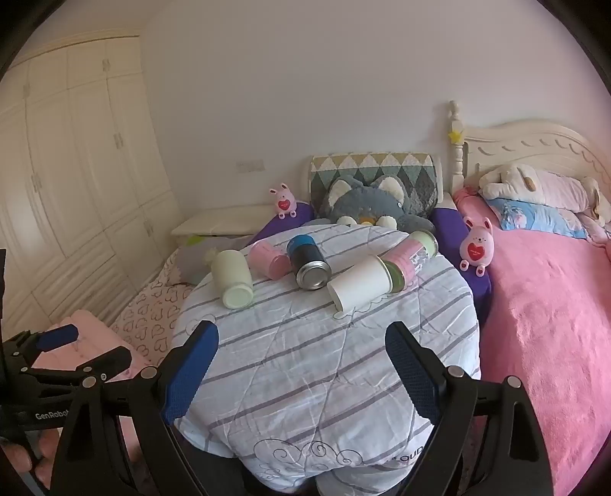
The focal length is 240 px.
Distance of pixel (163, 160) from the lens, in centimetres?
175.1 centimetres
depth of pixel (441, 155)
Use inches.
39.8 inches
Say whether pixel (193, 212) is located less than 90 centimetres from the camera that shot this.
no
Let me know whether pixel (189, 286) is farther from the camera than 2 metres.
no
